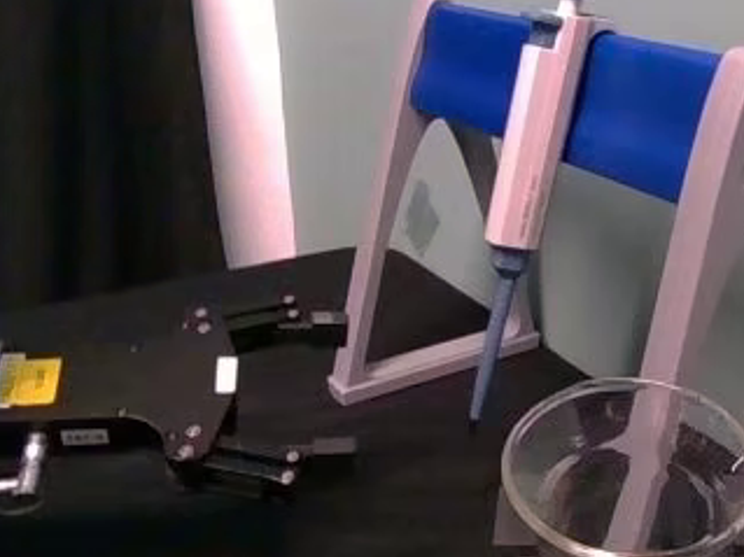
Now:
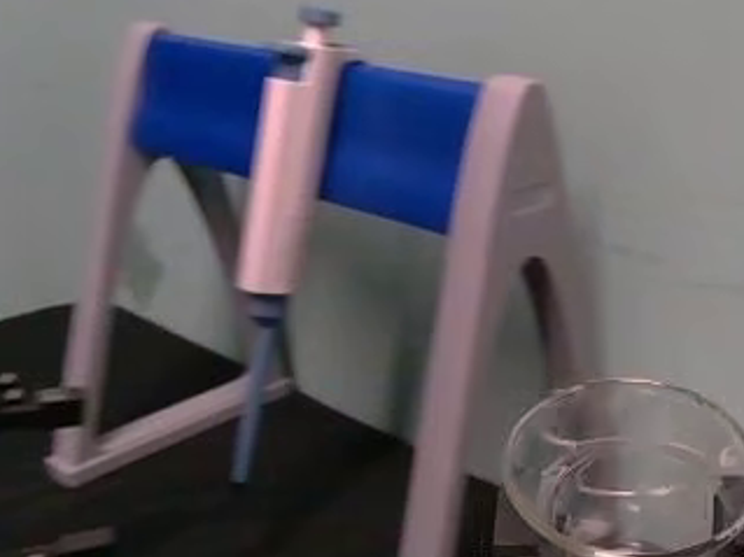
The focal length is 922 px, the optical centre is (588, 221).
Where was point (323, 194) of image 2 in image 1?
[565, 157]
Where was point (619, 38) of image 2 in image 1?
out of view
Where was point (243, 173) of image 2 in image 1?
[501, 135]
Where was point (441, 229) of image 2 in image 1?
[673, 198]
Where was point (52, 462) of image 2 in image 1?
[332, 381]
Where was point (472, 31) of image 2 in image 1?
[726, 4]
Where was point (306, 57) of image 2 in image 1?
[559, 25]
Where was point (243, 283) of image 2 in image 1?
[490, 235]
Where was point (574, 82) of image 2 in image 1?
out of view
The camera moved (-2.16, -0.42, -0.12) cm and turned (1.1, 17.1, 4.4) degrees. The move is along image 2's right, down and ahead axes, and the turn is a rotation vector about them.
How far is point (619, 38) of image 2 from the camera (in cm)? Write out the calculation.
Same point in image 1: out of view, so can't triangulate
Depth by eye ~ 46.0 cm
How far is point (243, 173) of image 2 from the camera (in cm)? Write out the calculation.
Same point in image 1: (501, 135)
Lens distortion: small
Without the rotation = (501, 135) rotated by (-1.1, -17.1, -4.4) degrees = (201, 166)
Parallax in x = 201 - 243 = -42 px
Pixels from centre = 201 - 588 = -387 px
Depth = (focal length * move right - pixels from centre * move ahead) / parallax = (922 * (-2.16) - (-387) * (-0.12)) / (-42) = (-1991.52 - 46.44) / (-42) = -2037.96 / (-42) = 48.5 cm
